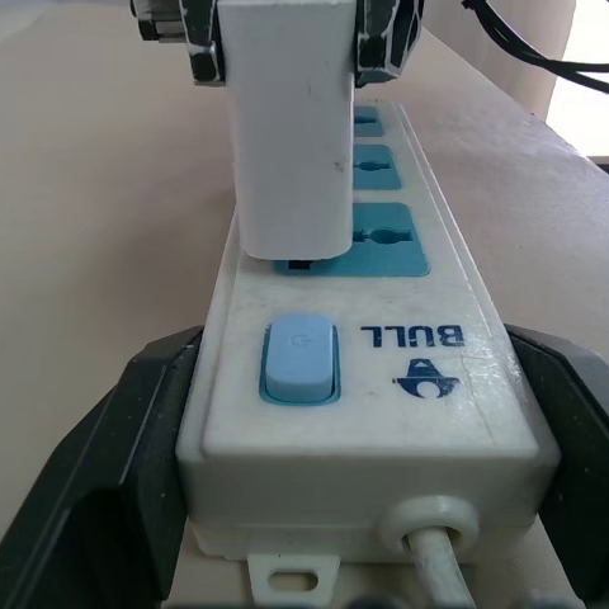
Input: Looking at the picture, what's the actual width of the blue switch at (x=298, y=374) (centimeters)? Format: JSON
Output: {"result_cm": 1.2}
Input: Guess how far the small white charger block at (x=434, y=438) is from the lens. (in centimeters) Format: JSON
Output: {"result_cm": 7.4}
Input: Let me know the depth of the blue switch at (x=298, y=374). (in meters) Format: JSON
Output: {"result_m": 0.080}
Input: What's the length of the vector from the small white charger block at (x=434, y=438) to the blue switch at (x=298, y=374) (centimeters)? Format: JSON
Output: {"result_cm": 2.3}
